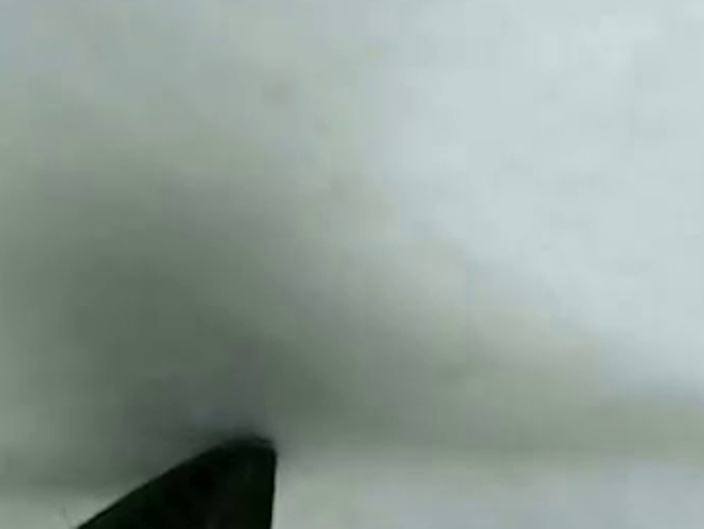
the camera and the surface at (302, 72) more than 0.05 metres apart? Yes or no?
yes
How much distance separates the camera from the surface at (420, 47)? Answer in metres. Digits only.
0.070
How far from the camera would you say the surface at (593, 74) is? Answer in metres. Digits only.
0.074
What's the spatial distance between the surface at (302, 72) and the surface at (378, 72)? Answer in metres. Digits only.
0.006
